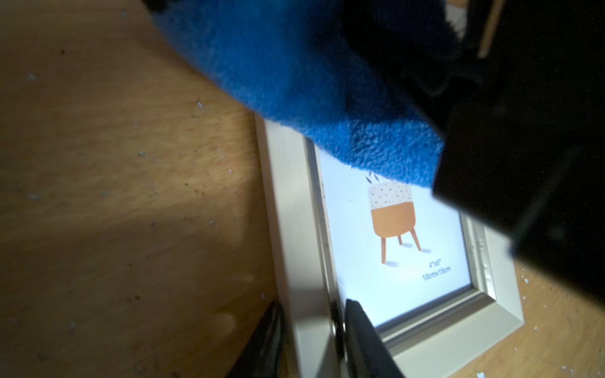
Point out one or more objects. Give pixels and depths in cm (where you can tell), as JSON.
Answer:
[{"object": "orange plant pot", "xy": [392, 222], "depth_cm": 12.5}, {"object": "cloth", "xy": [295, 82]}]

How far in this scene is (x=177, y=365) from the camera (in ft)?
0.27

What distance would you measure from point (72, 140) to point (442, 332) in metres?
0.19

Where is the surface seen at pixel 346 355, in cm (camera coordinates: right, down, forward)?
(1.7, 6.7, 9.1)

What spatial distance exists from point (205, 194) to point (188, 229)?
0.01 metres

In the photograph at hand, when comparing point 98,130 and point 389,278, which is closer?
point 98,130

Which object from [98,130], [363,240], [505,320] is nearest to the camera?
[98,130]

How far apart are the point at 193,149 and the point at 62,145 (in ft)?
0.14

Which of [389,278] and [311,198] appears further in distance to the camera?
[389,278]

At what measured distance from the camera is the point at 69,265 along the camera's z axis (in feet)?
0.24

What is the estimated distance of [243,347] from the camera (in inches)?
3.57

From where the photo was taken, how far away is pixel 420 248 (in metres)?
0.13

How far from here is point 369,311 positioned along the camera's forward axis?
114 millimetres

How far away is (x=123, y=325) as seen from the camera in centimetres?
7.7

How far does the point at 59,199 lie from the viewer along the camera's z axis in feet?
0.24

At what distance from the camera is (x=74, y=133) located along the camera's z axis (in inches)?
3.00

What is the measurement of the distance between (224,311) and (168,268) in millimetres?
28

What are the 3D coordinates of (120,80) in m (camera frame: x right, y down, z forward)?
(-0.072, -0.039, 0.082)
